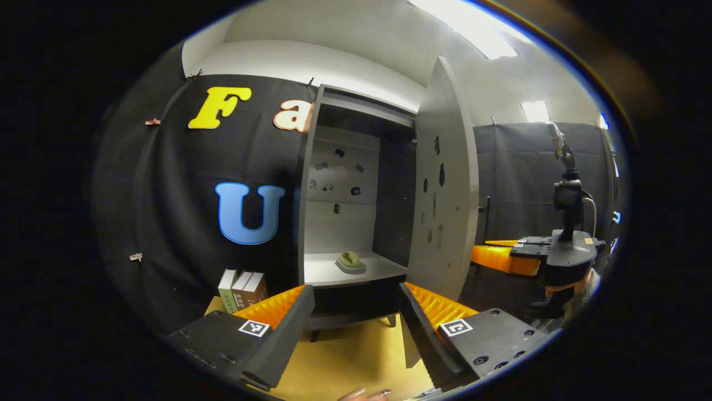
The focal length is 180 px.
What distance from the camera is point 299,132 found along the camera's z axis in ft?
2.794

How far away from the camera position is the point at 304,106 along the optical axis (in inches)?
33.80

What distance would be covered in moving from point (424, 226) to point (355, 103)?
0.484m

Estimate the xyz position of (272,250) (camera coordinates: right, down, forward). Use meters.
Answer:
(-0.399, 0.262, 0.782)

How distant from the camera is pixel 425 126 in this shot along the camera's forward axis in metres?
0.472

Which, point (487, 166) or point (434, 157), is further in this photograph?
point (487, 166)

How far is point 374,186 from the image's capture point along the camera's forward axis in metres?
0.833

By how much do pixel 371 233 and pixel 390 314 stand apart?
1.434 feet

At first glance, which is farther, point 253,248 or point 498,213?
point 498,213

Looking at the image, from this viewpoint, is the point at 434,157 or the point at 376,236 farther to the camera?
the point at 376,236

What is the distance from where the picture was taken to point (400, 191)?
0.670m

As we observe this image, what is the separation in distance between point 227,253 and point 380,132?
0.944m

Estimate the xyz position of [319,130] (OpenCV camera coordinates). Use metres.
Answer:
(-0.151, -0.369, 0.723)

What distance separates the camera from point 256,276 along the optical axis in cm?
52.6

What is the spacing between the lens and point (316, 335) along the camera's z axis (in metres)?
0.489

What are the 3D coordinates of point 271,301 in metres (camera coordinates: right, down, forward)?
(-0.060, 0.081, 0.102)

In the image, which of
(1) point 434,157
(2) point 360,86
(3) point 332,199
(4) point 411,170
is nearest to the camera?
(1) point 434,157

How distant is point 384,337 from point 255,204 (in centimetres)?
87.7

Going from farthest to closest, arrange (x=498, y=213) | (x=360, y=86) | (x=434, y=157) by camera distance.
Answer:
(x=360, y=86)
(x=498, y=213)
(x=434, y=157)

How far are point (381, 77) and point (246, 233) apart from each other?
1992mm

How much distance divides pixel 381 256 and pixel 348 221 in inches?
9.09

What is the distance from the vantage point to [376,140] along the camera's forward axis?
2.735 ft

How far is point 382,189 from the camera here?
788 millimetres
